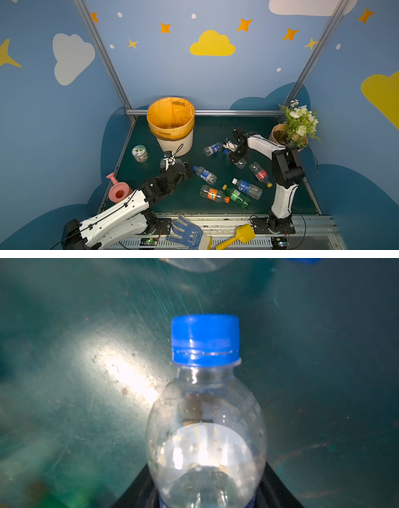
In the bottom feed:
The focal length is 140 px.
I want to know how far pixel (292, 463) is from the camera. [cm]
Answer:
11.6 cm
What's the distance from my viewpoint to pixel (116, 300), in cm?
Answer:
8.9 cm
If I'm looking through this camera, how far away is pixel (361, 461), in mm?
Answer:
112 mm
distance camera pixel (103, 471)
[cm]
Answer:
12.9 cm
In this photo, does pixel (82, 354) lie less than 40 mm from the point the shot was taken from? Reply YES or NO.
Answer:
NO
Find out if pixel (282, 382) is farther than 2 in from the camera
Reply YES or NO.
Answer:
YES
